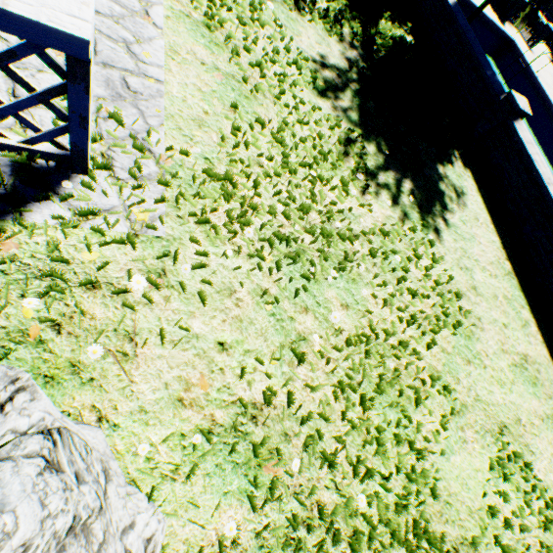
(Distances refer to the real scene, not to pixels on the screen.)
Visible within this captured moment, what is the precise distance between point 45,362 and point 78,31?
1582mm

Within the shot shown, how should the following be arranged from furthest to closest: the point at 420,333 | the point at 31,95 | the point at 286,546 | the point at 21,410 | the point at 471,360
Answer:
the point at 471,360 → the point at 420,333 → the point at 286,546 → the point at 31,95 → the point at 21,410

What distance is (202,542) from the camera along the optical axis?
5.89 ft

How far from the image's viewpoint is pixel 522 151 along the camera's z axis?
5.28 meters

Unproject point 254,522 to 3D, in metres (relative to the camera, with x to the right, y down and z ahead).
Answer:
(-0.12, 1.45, 1.93)

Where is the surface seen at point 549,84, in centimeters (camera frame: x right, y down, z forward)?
(1372, -964, 1481)

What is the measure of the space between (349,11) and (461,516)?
7.39 metres

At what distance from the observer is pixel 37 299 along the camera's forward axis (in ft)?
5.80

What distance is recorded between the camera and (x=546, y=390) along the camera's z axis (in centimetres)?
413

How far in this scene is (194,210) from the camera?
2486 millimetres

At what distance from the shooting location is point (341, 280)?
300cm

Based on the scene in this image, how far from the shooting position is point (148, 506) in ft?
5.63

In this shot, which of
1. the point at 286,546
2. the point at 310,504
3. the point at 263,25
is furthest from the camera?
the point at 263,25

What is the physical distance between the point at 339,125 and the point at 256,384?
10.8 feet

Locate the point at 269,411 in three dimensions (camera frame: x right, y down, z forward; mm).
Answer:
(-43, 931, 2224)

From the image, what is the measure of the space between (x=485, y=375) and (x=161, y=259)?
372 centimetres

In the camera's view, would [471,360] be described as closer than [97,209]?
No

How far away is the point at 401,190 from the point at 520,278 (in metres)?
2.70

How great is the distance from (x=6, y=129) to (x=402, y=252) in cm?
368

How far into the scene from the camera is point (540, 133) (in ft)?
43.4

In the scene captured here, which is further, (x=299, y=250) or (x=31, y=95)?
(x=299, y=250)

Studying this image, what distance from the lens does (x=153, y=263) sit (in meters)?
2.19

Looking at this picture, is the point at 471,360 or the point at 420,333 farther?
the point at 471,360
